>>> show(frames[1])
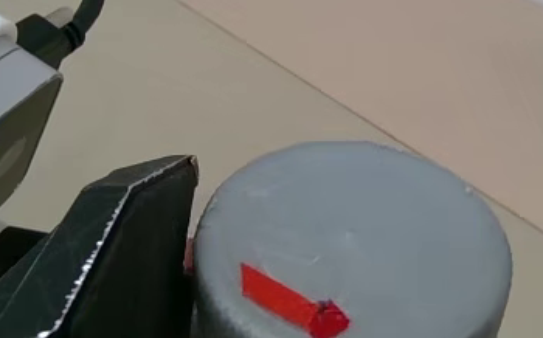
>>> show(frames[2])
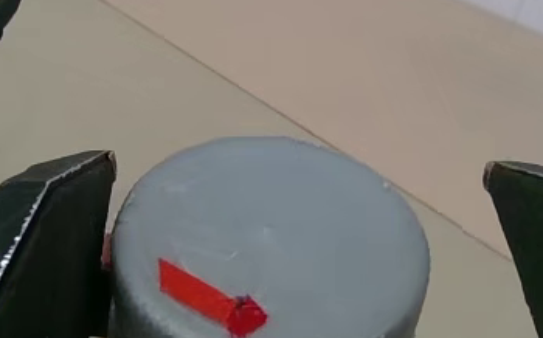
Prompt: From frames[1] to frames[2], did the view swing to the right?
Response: yes

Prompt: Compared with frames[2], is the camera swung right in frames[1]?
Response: no

